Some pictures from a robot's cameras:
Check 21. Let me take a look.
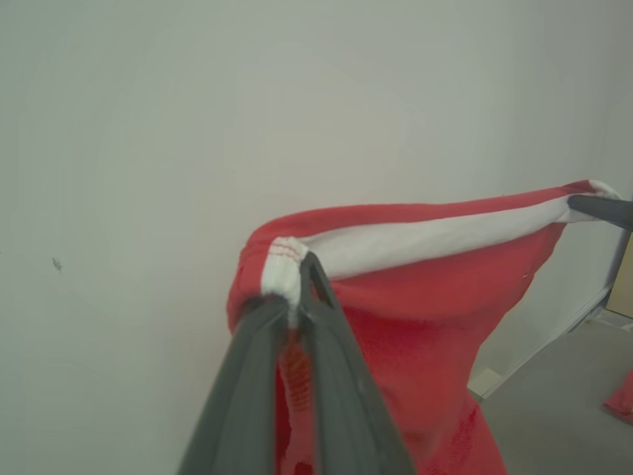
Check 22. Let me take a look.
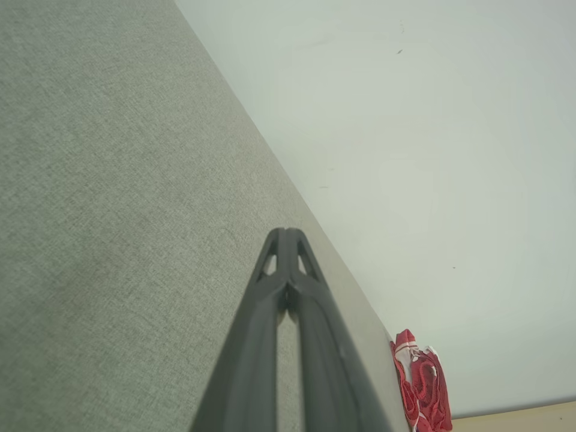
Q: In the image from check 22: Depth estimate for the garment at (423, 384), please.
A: 56.5 centimetres
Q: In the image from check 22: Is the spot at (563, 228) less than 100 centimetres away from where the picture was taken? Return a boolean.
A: true
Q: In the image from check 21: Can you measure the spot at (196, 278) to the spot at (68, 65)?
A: 16.5 centimetres
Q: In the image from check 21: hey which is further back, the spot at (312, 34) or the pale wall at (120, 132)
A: the spot at (312, 34)
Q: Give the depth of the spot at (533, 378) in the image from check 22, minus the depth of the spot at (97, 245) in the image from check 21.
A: 73.2 centimetres
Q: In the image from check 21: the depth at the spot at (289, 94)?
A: 26.3 centimetres
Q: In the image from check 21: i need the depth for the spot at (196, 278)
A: 25.3 centimetres
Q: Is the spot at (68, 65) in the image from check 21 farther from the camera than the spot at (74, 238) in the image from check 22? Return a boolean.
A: true
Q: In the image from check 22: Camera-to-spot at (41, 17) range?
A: 18.2 centimetres
